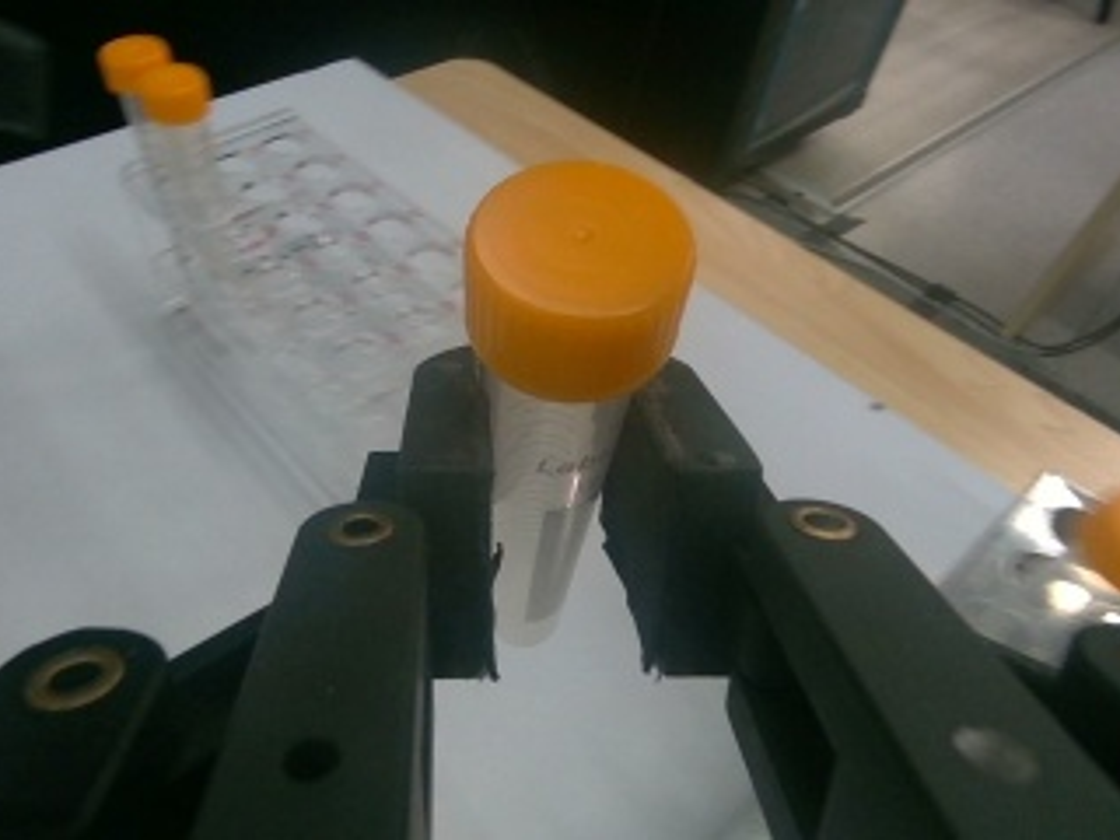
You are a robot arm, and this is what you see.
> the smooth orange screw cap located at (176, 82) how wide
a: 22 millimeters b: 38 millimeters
a
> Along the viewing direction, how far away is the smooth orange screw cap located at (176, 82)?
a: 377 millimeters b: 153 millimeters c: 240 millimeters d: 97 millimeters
c
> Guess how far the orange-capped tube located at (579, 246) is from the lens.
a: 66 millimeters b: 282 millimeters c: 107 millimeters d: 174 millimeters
a
